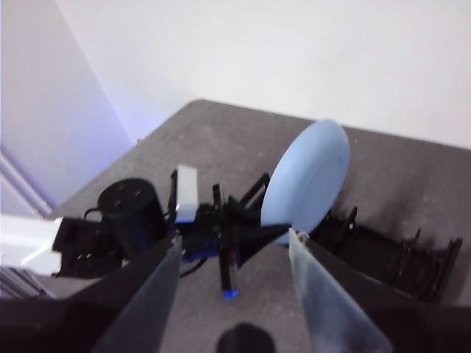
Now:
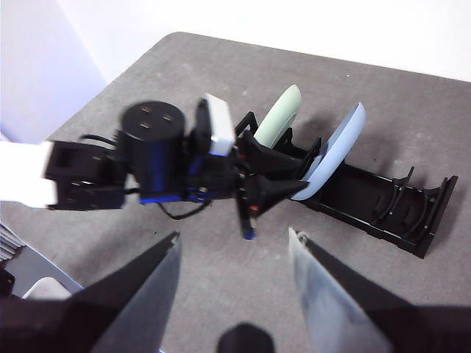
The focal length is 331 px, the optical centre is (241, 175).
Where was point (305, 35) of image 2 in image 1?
[316, 105]
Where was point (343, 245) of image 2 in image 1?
hidden
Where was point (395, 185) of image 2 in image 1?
[404, 246]
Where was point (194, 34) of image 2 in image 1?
[215, 101]
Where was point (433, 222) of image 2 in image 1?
[441, 282]
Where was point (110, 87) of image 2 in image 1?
[137, 147]
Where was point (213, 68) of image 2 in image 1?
[231, 131]
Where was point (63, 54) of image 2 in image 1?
[94, 116]
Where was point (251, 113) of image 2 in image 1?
[266, 172]
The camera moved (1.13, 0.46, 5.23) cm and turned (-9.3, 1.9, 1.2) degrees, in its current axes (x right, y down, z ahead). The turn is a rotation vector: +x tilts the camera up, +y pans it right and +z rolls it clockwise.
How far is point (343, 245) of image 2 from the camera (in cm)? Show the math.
In image 1: hidden, so can't triangulate
Depth by eye ≈ 56.9 cm
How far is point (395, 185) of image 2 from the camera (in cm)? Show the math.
In image 1: (404, 246)
Lens distortion: small
Without the rotation = (404, 246) rotated by (9.3, -1.9, -1.2) degrees = (388, 187)
Disparity in x = 388 − 395 = -7 px, too small to triangulate
Depth by eye ≈ 58.8 cm
